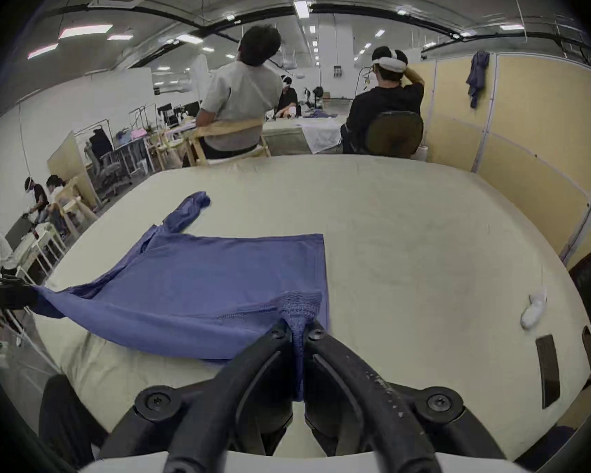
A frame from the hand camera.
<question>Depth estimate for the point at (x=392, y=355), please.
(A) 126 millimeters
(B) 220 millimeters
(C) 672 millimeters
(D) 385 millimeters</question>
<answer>B</answer>
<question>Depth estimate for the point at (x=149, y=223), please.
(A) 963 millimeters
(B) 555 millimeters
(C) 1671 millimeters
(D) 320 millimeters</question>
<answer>B</answer>
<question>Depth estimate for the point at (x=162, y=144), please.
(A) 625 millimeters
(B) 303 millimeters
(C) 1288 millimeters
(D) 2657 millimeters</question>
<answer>D</answer>
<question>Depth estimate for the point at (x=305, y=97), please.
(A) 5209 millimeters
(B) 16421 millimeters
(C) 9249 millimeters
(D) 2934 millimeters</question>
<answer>A</answer>
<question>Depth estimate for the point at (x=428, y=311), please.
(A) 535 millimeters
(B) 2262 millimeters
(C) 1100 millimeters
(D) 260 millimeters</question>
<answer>D</answer>
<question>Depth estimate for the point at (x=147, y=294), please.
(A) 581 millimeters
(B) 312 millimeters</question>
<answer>B</answer>
